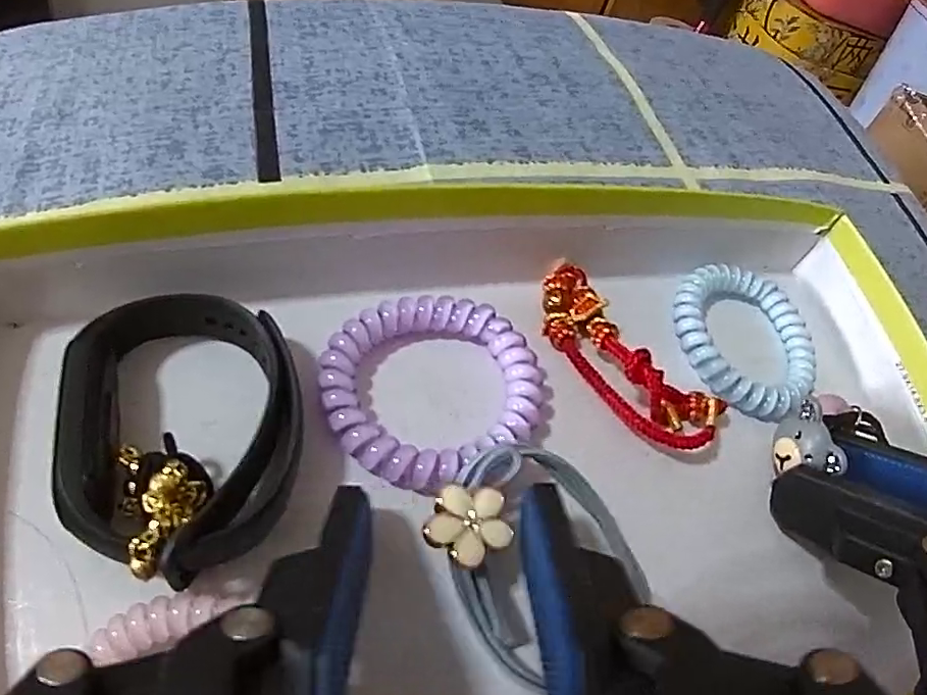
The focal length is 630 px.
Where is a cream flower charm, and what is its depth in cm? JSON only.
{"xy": [465, 522], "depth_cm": 11.4}
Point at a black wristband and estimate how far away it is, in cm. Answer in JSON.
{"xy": [234, 516], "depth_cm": 10.9}
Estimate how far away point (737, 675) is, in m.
0.069
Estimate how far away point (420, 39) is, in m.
0.235
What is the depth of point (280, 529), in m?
0.124
